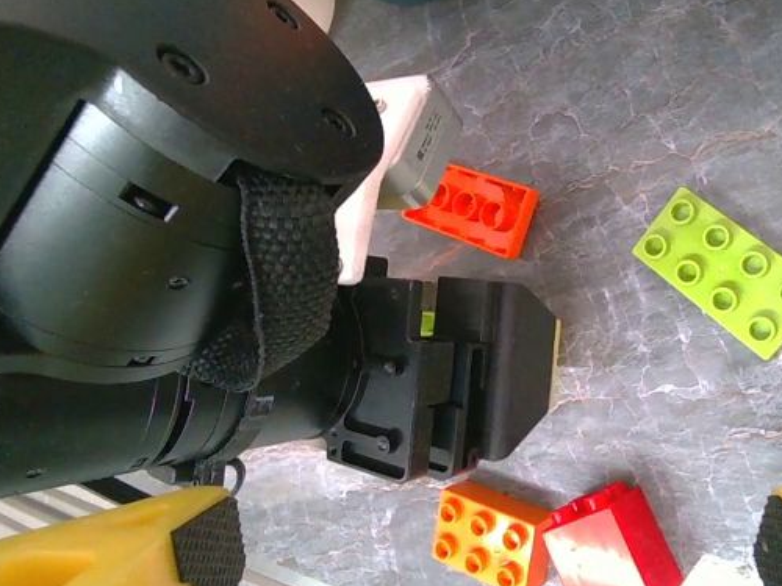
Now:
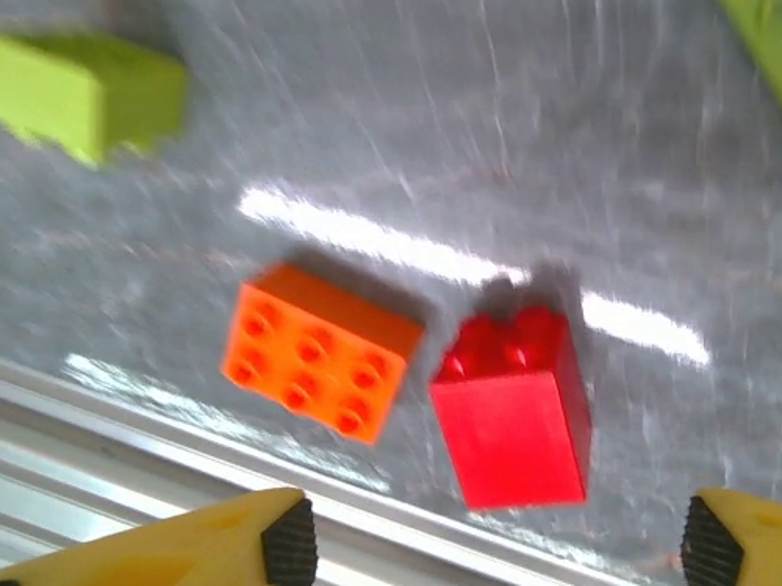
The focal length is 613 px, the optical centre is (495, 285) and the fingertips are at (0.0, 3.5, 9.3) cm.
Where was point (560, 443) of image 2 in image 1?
[629, 561]
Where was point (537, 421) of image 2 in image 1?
[610, 546]
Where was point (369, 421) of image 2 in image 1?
[519, 578]
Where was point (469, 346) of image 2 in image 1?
[569, 506]
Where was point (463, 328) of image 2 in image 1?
[572, 501]
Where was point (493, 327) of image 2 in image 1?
[588, 496]
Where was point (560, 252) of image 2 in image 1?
[625, 442]
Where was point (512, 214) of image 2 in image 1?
[590, 423]
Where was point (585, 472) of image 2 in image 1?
out of view
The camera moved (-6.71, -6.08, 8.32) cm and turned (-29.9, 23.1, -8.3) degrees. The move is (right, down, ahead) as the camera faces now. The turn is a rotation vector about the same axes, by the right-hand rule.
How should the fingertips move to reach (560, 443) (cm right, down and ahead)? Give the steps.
In image 1: (629, 561)
Lens distortion: small
With the camera's turn undone = (629, 561) rotated by (29.9, -23.1, 8.3) degrees = (357, 219)
Disparity in y = 219 − 443 = -224 px
Pixels from centre = 219 − 285 = -66 px
Depth = (focal length × move down − pixels from centre × move ahead) / disparity = (613 × (-6.08) − (-66) × 8.32) / (-224) = (-3727.04 − (-549.12)) / (-224) = -3177.92 / (-224) = 14.2 cm
Right of the camera = (x − centre x) × depth / focal length = (560 − 495) × 14.2 / 613 = 1.5 cm
Down from the camera = (y − centre y) × depth / focal length = (443 − 285) × 14.2 / 613 = 3.7 cm
Offset = (right, down, depth) − fingertips = (1.5, 3.7, 14.2) − (0.0, 3.5, 9.3) = (1.5, 0.2, 4.9) cm
Between the fingers? no
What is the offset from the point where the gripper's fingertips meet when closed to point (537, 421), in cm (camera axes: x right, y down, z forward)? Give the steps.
In image 1: (610, 546)
Lens distortion: small
With the camera's turn undone = (610, 546) rotated by (29.9, -23.1, 8.3) degrees = (341, 204)
Disparity in y = 204 − 421 = -217 px
Pixels from centre = 204 − 285 = -81 px
Depth = (focal length × move down − pixels from centre × move ahead) / disparity = (613 × (-6.08) − (-81) × 8.32) / (-217) = (-3727.04 − (-673.92)) / (-217) = -3053.12 / (-217) = 14.1 cm
Right of the camera = (x − centre x) × depth / focal length = (537 − 495) × 14.1 / 613 = 1.0 cm
Down from the camera = (y − centre y) × depth / focal length = (421 − 285) × 14.1 / 613 = 3.1 cm
Offset = (right, down, depth) − fingertips = (1.0, 3.1, 14.1) − (0.0, 3.5, 9.3) = (1.0, -0.4, 4.8) cm
Between the fingers? no
